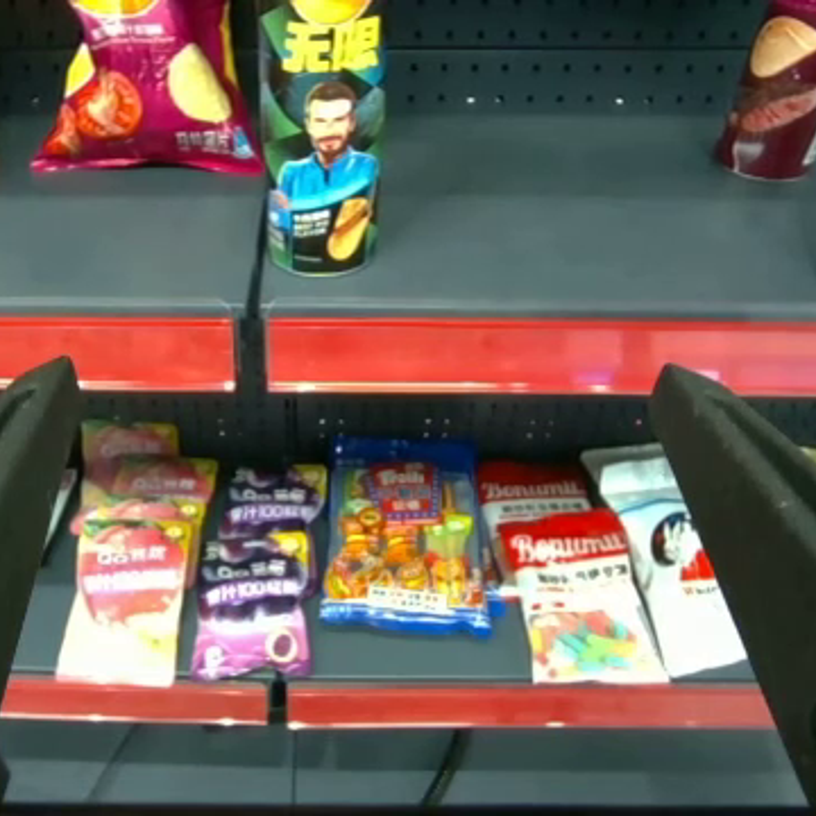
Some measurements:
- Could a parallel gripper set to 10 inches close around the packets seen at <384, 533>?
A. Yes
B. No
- A
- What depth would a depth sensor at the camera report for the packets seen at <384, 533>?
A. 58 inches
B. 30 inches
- B
